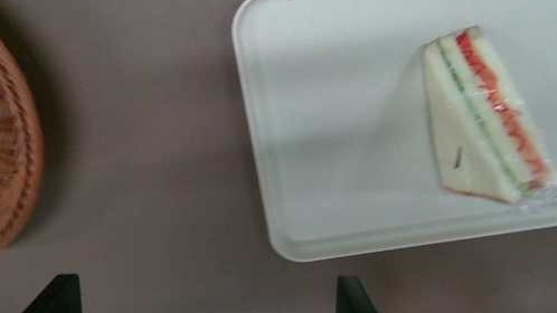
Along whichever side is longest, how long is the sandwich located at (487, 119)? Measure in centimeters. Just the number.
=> 14.6
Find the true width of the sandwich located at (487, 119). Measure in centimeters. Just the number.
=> 8.4
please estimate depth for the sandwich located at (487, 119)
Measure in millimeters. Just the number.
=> 327
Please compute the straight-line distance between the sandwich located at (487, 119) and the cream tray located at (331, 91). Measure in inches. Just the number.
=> 5.0
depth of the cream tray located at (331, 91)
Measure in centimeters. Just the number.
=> 38.9
